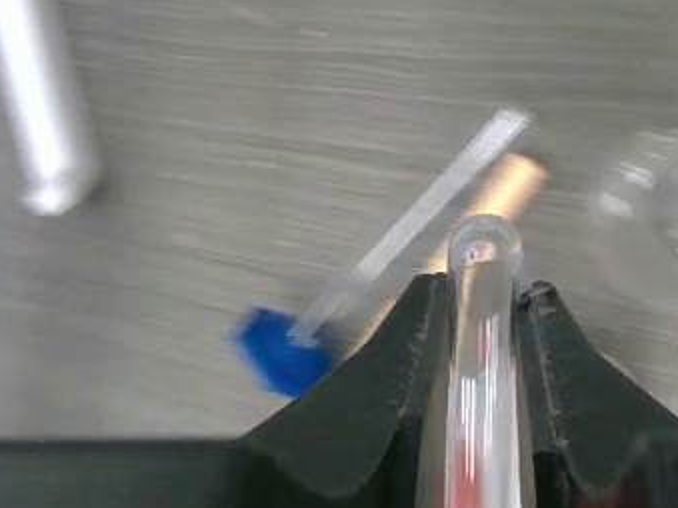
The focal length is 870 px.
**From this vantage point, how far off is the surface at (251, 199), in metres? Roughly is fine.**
About 0.47 metres.

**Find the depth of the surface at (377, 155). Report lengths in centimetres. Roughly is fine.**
Approximately 42 centimetres.

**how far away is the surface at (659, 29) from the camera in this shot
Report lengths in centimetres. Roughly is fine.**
It's roughly 33 centimetres from the lens.

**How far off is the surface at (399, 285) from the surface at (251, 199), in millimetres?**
That's roughly 104 millimetres.

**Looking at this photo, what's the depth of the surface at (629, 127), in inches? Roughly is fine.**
About 13 inches from the camera.

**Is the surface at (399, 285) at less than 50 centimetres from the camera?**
Yes.

